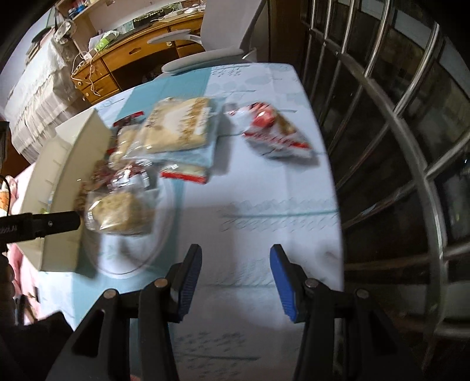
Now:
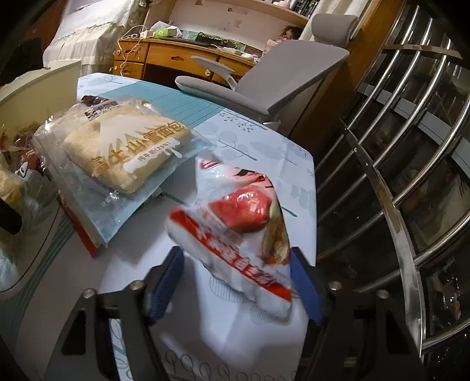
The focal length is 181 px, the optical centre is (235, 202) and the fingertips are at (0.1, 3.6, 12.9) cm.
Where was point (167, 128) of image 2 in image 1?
[197, 104]
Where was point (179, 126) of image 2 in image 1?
[202, 99]
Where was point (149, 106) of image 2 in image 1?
[175, 100]
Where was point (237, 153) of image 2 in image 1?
[241, 93]
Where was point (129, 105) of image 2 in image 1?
[165, 106]
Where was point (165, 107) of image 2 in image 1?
[175, 92]
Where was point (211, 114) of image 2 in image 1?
[206, 78]
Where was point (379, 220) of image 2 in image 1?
[362, 92]
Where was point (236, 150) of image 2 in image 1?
[240, 91]
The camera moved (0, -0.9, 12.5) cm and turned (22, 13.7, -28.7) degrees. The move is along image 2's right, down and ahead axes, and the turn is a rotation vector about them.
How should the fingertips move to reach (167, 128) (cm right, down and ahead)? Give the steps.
Same point in image 1: (197, 104)
Lens distortion: too large to triangulate
Depth by eye ≈ 15.5 cm
Right of the camera ≈ -6.6 cm
Down from the camera ≈ -7.1 cm
From the fingertips = (right, down, depth) - fingertips = (-6.6, -7.1, 15.5) - (0.1, 3.6, 12.9) = (-6.7, -10.7, 2.6) cm
If I closed now, would that point be between the fingertips? no
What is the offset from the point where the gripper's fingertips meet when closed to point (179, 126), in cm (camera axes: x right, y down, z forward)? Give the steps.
Same point in image 1: (202, 99)
Lens distortion: too large to triangulate
Depth by eye ≈ 16.6 cm
Right of the camera ≈ -5.7 cm
Down from the camera ≈ -7.7 cm
From the fingertips = (right, down, depth) - fingertips = (-5.7, -7.7, 16.6) - (0.1, 3.6, 12.9) = (-5.8, -11.3, 3.7) cm
If I closed now, would that point be between the fingertips? no
